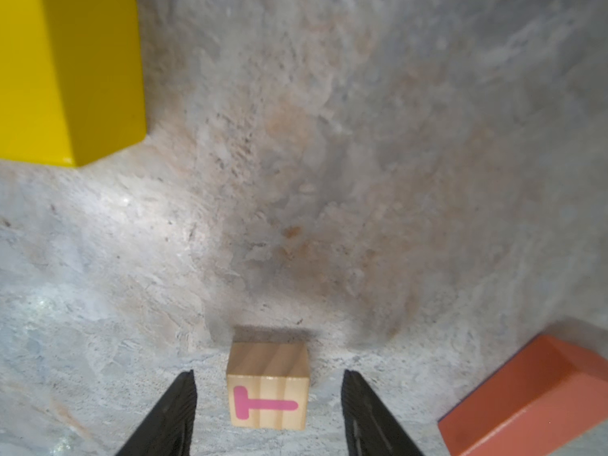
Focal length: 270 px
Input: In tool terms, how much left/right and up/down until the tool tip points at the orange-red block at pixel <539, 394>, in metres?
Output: 0.095 right; 0.001 down
